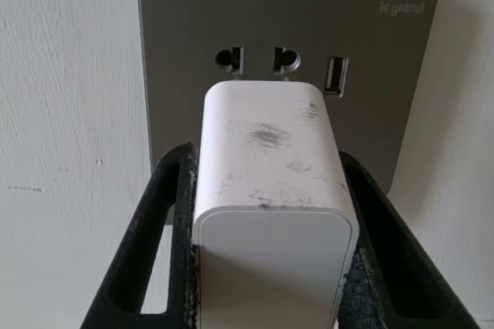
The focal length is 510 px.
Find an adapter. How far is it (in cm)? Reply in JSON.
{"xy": [272, 232], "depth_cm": 9.3}
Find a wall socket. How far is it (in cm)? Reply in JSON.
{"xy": [287, 28], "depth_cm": 14.9}
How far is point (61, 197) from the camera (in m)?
0.19
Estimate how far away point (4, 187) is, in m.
0.19
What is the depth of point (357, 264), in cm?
9.3
